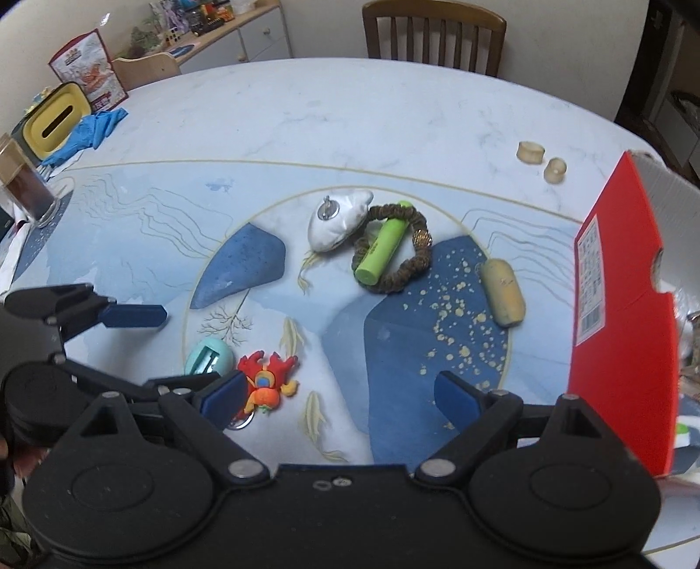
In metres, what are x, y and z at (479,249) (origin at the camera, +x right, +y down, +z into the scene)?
(0.110, -0.040, 0.246)

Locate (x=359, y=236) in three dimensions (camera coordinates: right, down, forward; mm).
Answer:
(12, -50, 257)

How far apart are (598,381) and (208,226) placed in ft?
1.116

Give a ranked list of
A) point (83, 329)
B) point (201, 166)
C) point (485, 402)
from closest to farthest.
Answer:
point (485, 402), point (83, 329), point (201, 166)

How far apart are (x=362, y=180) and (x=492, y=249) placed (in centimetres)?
13.7

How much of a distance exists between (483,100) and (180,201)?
1.340 ft

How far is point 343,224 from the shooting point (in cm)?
23.6

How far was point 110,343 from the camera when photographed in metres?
0.242

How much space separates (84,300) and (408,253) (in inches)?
9.87

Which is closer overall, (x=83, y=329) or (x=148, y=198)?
(x=83, y=329)

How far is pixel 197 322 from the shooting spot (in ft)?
0.795

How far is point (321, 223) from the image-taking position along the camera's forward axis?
0.240 metres

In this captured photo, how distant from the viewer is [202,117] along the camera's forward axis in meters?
0.409

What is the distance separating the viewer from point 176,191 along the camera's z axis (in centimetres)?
32.6

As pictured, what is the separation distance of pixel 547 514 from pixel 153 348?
0.275 metres

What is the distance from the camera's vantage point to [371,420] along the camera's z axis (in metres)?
0.196

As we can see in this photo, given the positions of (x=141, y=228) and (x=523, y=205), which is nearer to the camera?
(x=523, y=205)

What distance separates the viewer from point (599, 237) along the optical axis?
188mm

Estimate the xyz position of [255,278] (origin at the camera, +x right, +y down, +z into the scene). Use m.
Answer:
(-0.071, -0.017, 0.255)

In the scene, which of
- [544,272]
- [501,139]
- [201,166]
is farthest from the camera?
[201,166]

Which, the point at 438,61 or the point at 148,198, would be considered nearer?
the point at 148,198

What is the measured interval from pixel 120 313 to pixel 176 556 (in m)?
0.216

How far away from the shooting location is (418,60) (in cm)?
88.2
